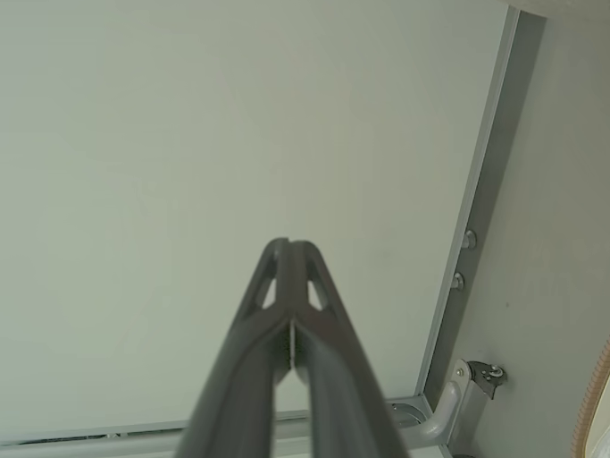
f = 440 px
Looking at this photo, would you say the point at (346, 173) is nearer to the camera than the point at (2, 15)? no
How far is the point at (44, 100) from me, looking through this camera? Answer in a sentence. From the viewpoint of this photo, the point at (44, 100) is 0.559 metres away.
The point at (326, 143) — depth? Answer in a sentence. The range from the camera to the point at (326, 143) is 0.652 metres.
